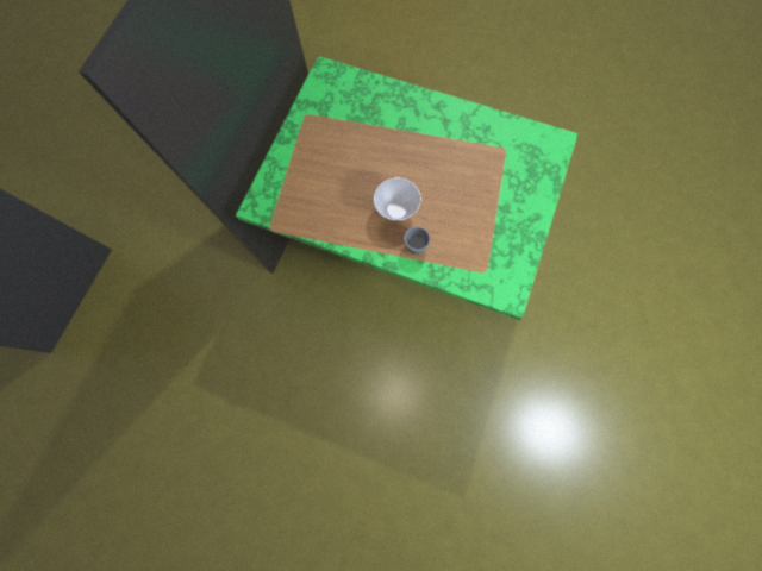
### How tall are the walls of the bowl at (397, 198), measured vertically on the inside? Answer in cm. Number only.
6.8

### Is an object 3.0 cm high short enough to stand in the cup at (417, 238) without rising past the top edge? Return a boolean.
true

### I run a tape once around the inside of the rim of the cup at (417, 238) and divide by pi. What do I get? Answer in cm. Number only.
6.5

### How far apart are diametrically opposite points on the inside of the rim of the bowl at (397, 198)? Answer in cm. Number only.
12.9

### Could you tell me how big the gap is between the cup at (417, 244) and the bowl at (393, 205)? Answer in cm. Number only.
2.9

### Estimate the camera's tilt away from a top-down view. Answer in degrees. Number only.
16

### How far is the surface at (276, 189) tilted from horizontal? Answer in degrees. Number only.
2

